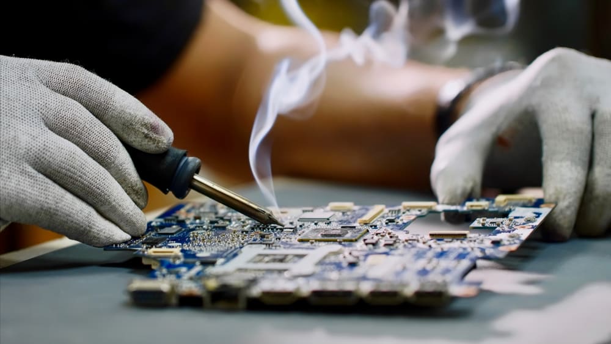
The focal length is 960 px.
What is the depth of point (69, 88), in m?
0.568
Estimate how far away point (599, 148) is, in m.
0.597
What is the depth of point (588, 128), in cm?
60.3
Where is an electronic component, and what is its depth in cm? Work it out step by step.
Location: (325, 254)
Endpoints: (105, 248), (545, 217)
Span in pixels = sqrt((545 - 105)^2 + (248 - 217)^2) = 441 px
True span ≈ 23.0 cm
Depth = focal length * true span / span in pixels = 960 * 23.0 / 441 = 50.1 cm
